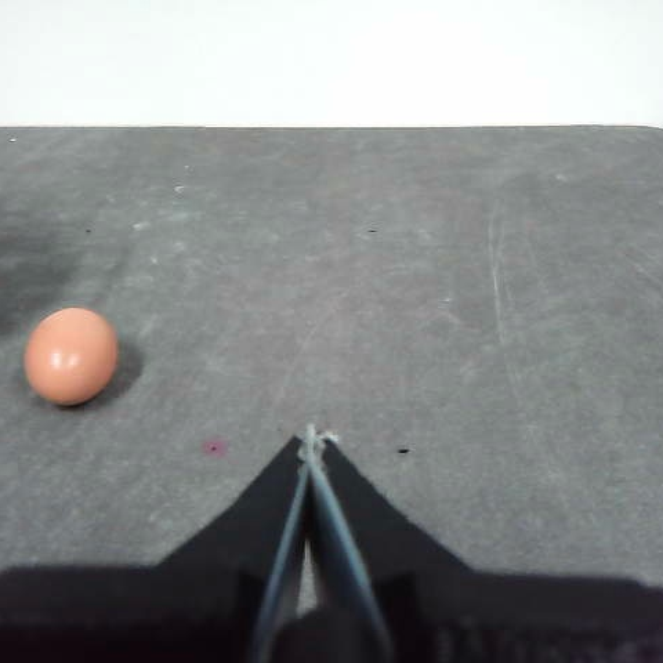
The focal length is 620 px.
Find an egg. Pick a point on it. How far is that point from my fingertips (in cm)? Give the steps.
Where the fingertips would meet: at (315, 449), depth: about 13.4 cm
Egg: at (71, 355), depth: about 30.1 cm
Forward = object depth - fingertip depth = 30.1 - 13.4 = 16.7 cm
Right of the fingertips: about -11.8 cm
Down from the fingertips: about -1.3 cm
Distance = sqrt(forward^2 + right^2 + down^2) = sqrt(16.7^2 + (-11.8)^2 + (-1.3)^2) = 20.5 cm
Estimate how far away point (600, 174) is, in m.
0.589
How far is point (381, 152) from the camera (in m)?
0.643
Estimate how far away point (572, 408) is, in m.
0.316
